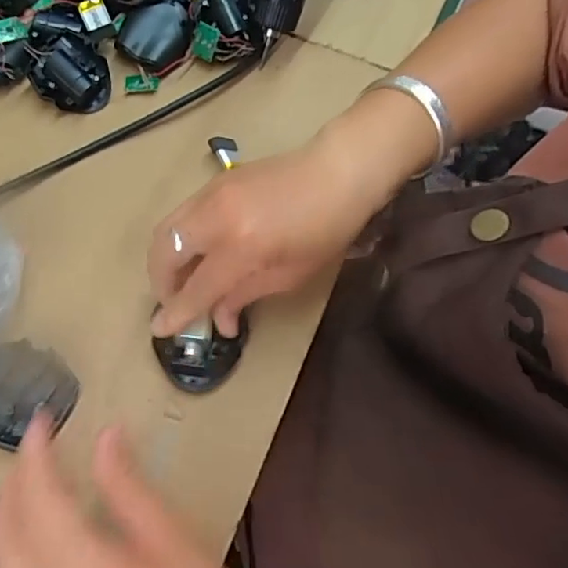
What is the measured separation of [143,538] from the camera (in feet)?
0.84

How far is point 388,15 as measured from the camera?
492 millimetres

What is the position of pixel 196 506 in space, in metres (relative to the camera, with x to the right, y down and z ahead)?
(-0.051, 0.110, 0.323)

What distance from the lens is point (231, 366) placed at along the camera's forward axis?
0.35m

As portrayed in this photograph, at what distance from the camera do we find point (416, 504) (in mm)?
305

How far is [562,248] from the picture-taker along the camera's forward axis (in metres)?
0.28

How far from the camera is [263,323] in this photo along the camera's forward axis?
0.36 metres

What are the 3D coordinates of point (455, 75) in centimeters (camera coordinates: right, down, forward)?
(9.8, -13.0, 36.0)

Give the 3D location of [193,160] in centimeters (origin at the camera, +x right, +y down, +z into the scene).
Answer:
(-6.6, -9.1, 39.6)

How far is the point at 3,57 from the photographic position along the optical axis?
14.56 inches

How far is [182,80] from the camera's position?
423mm

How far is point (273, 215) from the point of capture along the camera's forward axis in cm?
29.3
